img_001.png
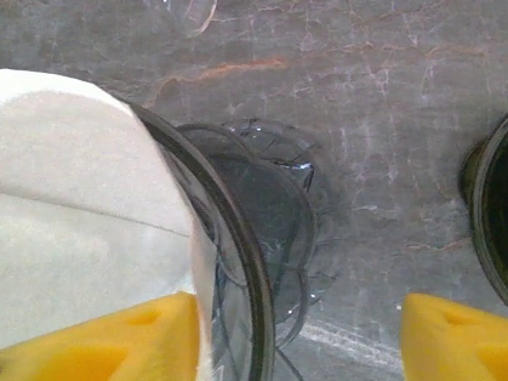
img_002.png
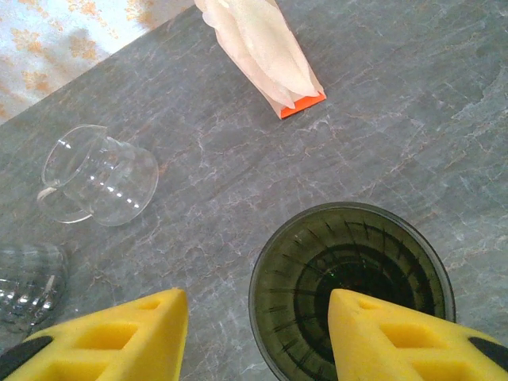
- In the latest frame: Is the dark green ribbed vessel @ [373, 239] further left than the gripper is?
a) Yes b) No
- b
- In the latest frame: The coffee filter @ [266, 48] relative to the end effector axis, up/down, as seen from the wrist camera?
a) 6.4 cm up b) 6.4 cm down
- a
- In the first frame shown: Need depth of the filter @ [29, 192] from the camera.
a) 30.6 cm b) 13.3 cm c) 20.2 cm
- b
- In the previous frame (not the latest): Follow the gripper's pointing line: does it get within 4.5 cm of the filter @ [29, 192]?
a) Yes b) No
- b
